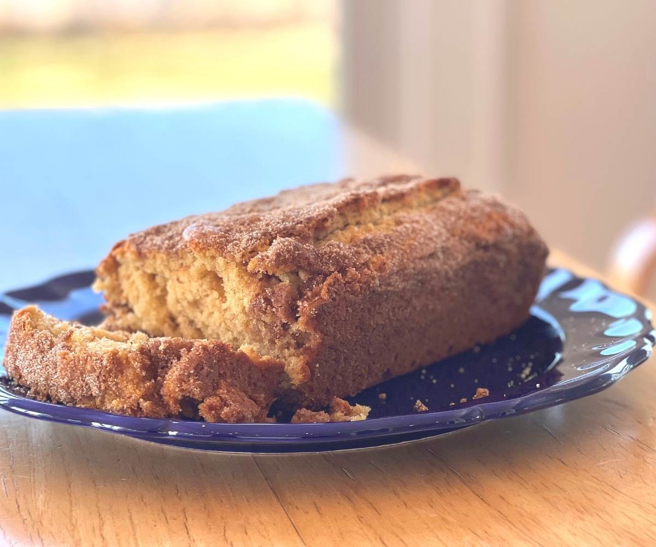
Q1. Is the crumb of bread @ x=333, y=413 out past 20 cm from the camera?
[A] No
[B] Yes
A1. [B]

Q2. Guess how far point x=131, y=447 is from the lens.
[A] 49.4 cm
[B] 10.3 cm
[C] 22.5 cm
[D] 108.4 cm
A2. [A]

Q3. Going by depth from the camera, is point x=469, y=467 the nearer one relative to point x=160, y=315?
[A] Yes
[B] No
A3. [A]

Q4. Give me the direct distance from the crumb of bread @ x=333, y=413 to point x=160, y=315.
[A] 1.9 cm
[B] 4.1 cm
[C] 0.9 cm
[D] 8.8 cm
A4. [D]

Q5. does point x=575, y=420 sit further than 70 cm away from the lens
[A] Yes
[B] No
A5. [B]

